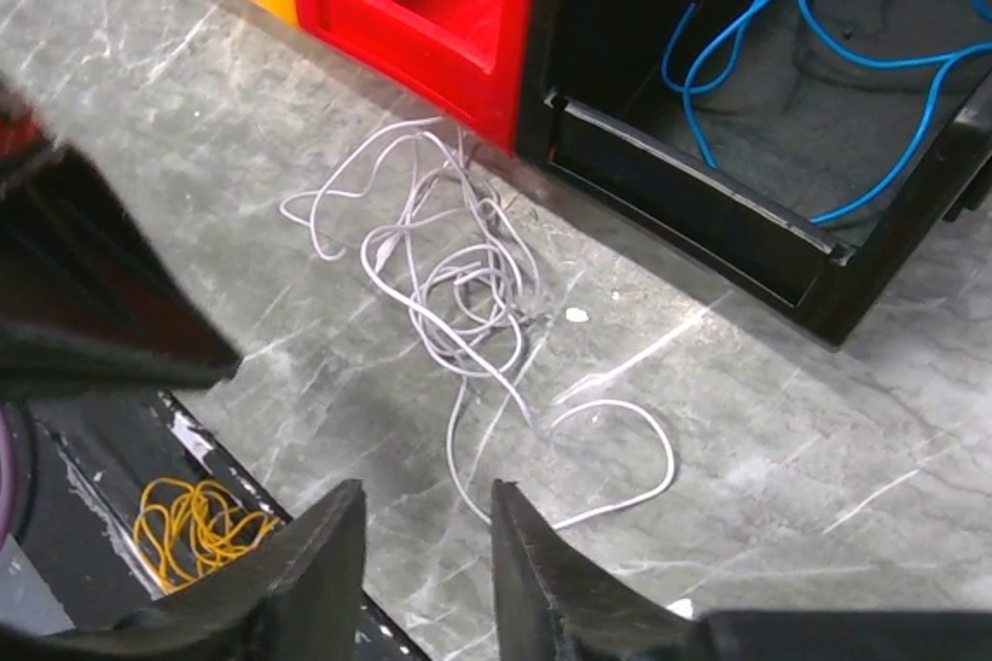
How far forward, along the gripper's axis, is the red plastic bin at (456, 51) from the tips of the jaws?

0.154 m

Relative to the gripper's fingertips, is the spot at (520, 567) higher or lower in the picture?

lower

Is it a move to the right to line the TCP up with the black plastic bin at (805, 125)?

yes

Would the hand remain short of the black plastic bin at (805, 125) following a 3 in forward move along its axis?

yes

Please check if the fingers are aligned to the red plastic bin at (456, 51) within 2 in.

yes

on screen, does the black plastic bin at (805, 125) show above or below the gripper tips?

above

